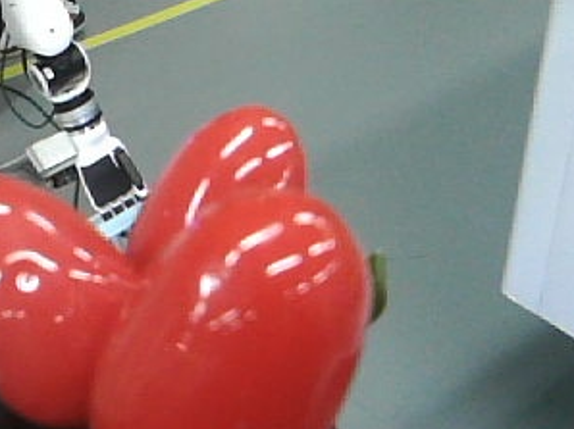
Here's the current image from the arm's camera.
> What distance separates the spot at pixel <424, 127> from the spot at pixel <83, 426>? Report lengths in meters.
2.125 meters
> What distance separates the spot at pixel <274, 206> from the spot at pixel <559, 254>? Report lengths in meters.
1.105 meters
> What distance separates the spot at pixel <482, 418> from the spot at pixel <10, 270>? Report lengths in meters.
1.522 meters
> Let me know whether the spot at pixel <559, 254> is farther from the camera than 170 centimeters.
no
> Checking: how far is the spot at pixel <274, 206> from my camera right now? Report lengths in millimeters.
89 millimeters
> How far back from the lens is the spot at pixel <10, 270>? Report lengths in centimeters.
9.5 centimeters
